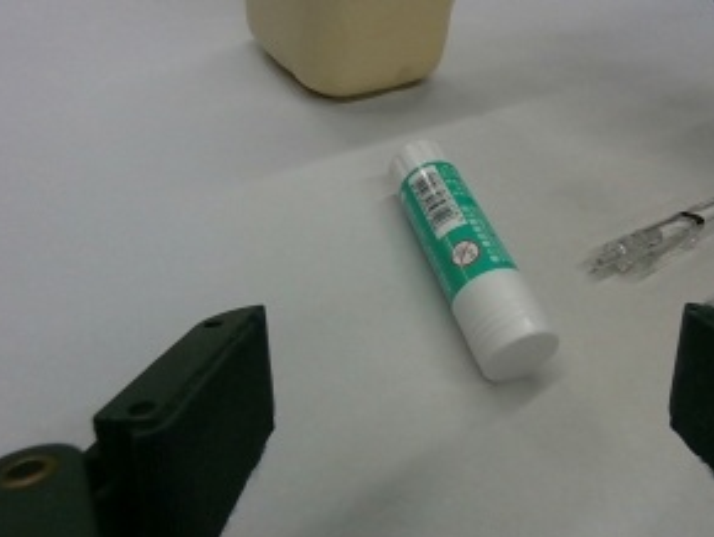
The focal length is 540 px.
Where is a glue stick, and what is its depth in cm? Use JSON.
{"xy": [498, 314], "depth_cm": 16.2}
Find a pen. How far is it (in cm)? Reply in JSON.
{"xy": [631, 254], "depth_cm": 21.9}
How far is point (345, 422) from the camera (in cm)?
15.4
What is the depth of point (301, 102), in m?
0.259
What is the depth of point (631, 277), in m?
0.219
